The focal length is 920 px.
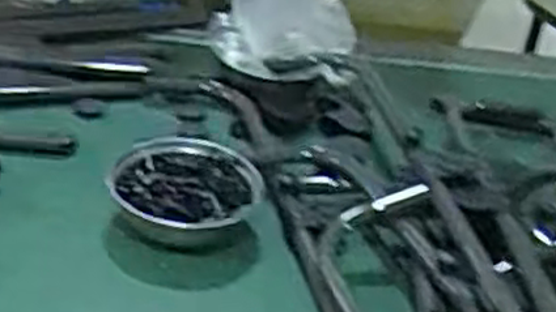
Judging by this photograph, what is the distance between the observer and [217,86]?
1134mm

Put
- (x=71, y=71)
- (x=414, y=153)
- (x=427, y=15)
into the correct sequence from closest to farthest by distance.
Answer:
(x=414, y=153), (x=71, y=71), (x=427, y=15)

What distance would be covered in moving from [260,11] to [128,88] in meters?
0.196

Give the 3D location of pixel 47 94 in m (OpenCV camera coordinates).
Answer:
(-0.275, -0.074, 1.079)

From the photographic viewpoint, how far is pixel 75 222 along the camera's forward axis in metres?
0.884

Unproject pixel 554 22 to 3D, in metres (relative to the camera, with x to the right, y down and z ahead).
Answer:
(0.679, -0.329, 2.371)

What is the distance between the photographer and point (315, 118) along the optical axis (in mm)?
1136

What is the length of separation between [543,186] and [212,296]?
363 mm

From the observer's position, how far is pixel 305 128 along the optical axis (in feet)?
3.685

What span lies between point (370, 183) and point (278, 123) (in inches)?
8.25

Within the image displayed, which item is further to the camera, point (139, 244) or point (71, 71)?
point (71, 71)

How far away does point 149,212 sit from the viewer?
2.839ft

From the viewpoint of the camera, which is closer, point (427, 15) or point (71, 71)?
point (71, 71)

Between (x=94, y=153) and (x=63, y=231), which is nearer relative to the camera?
(x=63, y=231)

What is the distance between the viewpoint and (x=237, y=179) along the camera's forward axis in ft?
3.029

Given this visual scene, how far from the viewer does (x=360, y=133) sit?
1086mm

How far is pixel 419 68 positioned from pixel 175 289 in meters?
0.573

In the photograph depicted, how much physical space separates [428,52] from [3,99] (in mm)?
595

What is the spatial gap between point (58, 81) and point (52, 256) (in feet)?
1.032

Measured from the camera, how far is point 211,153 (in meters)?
0.952

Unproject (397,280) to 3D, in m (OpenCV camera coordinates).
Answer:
(0.118, 0.124, 0.927)

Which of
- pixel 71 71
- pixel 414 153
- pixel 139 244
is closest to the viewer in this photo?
pixel 139 244

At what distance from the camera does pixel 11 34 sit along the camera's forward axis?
1198 millimetres
